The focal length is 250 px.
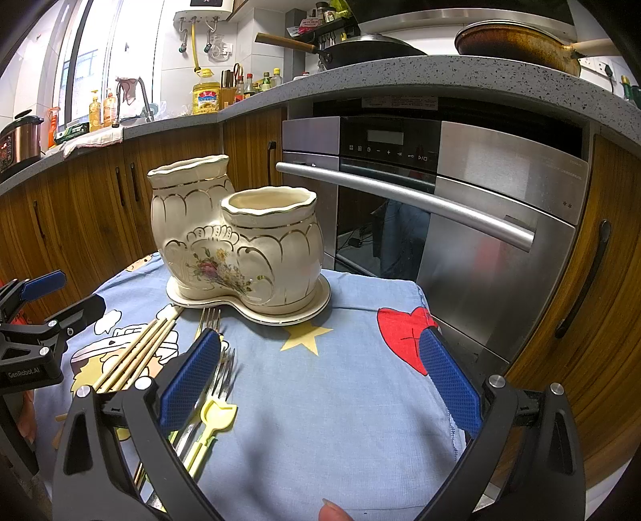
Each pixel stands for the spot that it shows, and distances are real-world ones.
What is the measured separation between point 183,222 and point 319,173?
27.4 centimetres

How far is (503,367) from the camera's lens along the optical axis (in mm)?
264

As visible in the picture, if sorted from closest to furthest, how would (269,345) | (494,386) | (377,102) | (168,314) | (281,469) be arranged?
(494,386) → (281,469) → (269,345) → (168,314) → (377,102)

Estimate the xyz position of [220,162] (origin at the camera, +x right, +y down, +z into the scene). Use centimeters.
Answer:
(-8.5, -8.7, 19.0)

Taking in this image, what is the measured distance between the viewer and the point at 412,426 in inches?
5.34

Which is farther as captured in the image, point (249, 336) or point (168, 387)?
point (249, 336)

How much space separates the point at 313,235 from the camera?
19.9 centimetres

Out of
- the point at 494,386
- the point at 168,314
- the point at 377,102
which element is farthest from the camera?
the point at 377,102

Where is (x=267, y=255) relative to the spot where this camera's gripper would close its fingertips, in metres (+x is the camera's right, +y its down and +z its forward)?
(-0.038, -0.042, 0.049)

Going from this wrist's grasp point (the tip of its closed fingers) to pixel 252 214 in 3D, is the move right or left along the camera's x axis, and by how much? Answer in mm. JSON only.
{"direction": "left", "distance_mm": 47}

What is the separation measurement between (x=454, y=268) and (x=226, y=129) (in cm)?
87.8

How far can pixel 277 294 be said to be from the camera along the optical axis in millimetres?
198

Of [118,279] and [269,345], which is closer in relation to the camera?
[269,345]

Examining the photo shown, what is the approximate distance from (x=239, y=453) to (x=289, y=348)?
0.341 ft

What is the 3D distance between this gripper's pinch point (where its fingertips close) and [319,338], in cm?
9.3

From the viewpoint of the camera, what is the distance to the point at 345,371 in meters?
0.185

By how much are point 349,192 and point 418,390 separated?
0.346m

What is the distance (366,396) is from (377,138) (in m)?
0.347

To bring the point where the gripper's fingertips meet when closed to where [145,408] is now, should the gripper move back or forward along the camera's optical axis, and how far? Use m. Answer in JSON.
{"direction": "back", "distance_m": 0.079}

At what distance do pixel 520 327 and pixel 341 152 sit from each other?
400 millimetres

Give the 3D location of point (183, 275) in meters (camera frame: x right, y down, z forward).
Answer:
(-0.128, 0.012, 0.210)

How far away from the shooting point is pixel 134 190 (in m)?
0.697

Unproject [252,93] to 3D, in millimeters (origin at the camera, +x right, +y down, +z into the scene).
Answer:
(-321, -824, 970)

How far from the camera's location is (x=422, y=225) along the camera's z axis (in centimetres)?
33.2

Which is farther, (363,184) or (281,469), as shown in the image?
(363,184)

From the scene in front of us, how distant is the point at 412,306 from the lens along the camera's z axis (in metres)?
0.256

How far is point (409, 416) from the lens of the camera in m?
0.144
